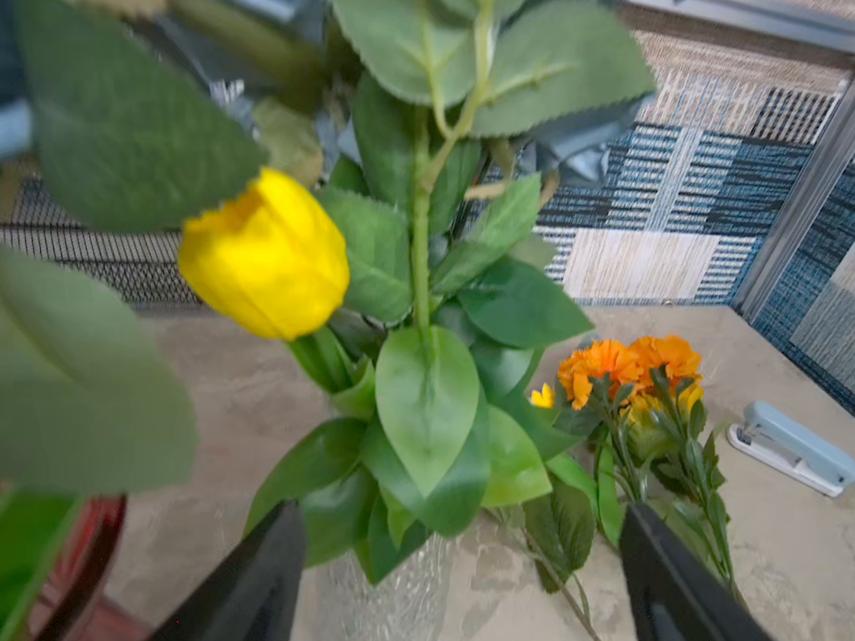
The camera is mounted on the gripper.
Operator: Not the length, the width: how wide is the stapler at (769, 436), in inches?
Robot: 2.0 inches
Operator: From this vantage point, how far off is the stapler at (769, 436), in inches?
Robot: 17.3 inches
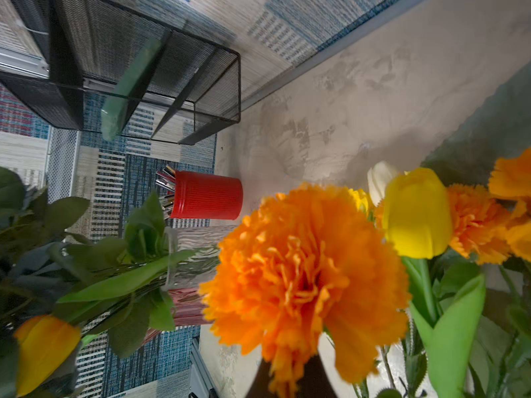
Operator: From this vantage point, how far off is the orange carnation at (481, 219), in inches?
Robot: 4.7 inches
